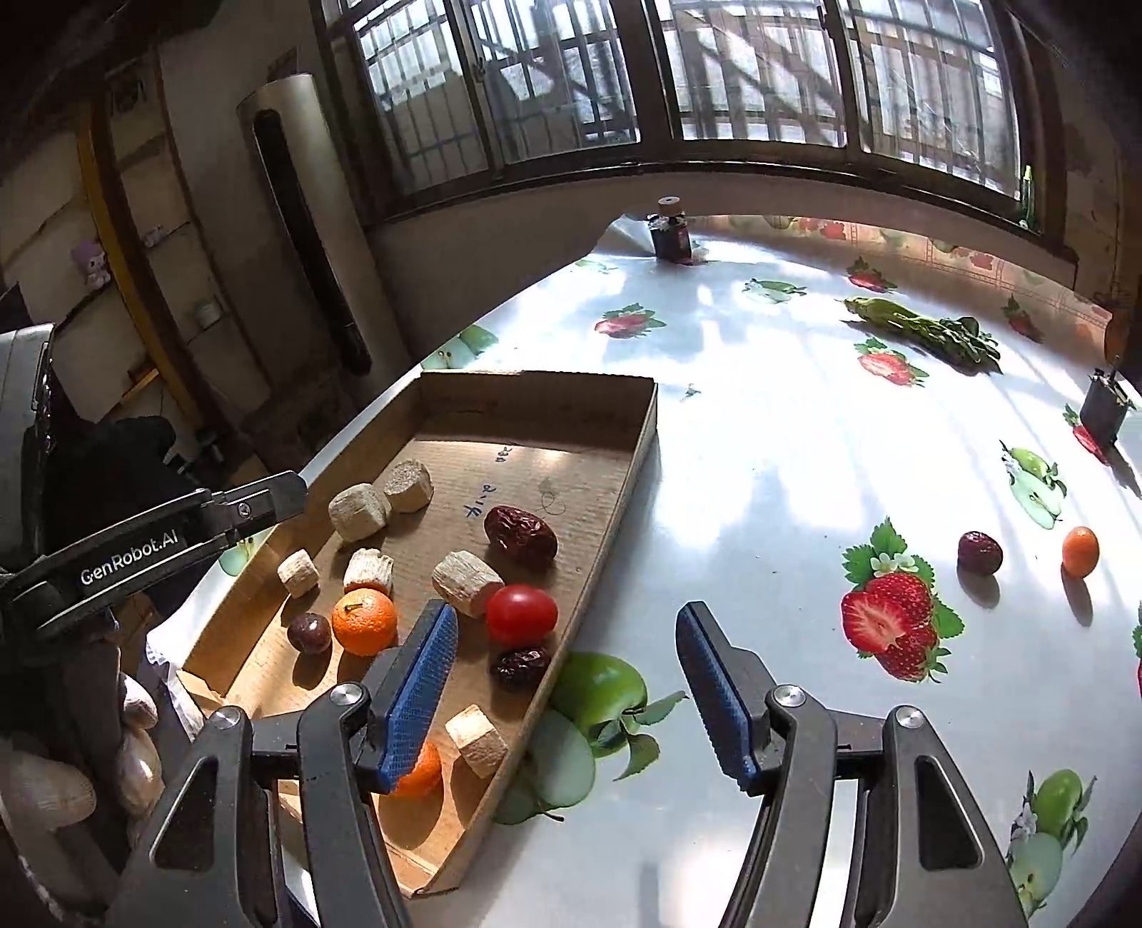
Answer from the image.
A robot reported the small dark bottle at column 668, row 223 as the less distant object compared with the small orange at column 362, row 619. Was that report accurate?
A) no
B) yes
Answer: A
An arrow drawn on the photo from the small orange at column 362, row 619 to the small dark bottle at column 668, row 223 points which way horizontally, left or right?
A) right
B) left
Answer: A
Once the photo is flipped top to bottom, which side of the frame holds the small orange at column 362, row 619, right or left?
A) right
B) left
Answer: B
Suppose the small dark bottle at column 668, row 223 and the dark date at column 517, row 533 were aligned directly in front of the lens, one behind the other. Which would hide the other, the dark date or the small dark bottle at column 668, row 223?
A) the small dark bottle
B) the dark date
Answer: B
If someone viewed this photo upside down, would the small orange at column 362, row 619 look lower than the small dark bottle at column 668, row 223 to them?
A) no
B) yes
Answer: A
